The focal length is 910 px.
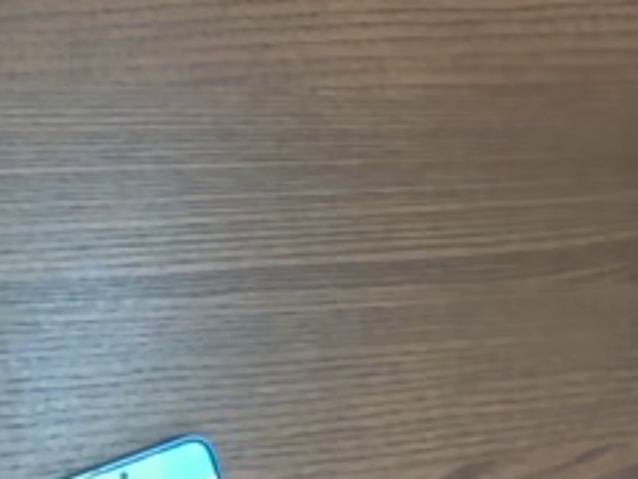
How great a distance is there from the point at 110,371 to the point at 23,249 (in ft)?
0.195

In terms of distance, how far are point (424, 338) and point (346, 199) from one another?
0.238 ft

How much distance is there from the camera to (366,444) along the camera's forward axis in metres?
0.400

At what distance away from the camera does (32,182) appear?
34.9cm

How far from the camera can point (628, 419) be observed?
18.61 inches

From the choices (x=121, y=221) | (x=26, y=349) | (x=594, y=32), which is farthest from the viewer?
(x=594, y=32)

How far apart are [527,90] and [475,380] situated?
0.491ft

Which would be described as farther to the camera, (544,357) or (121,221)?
(544,357)

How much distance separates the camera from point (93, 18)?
14.75 inches

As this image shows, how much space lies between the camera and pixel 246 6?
411 mm

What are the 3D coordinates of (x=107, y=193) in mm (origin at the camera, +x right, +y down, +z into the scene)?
(-87, -19, 363)

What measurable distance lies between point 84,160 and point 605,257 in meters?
0.270

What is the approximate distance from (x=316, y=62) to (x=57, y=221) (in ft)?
0.473

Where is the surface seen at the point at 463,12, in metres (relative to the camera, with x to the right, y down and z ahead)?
(0.068, -0.111, 0.469)

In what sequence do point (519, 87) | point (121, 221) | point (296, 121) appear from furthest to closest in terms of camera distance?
point (519, 87) → point (296, 121) → point (121, 221)

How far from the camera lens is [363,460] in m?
0.398

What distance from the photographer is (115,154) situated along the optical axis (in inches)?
14.49

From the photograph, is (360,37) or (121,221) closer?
(121,221)

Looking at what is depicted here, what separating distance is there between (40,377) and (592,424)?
27.0 cm

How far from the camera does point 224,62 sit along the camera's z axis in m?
0.400

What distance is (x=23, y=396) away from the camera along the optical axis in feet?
1.090

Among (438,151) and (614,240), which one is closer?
(438,151)

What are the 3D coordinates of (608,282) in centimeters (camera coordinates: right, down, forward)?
(14.1, 2.2, 48.2)
